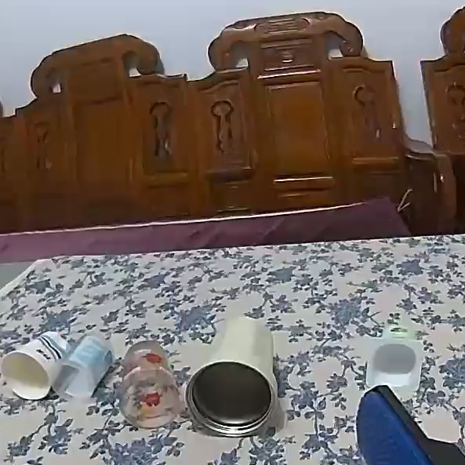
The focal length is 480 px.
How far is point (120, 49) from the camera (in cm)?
163.6
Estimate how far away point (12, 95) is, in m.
1.85
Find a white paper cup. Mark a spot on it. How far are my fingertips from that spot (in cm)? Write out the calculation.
Where the fingertips would meet: pixel (164, 390), depth: about 12.9 cm
White paper cup: pixel (30, 371), depth: about 58.5 cm
Forward = object depth - fingertip depth = 58.5 - 12.9 = 45.6 cm
Right of the fingertips: about -16.6 cm
Down from the fingertips: about 10.7 cm
Distance = sqrt(forward^2 + right^2 + down^2) = sqrt(45.6^2 + (-16.6)^2 + 10.7^2) = 49.7 cm
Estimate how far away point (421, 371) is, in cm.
49.7
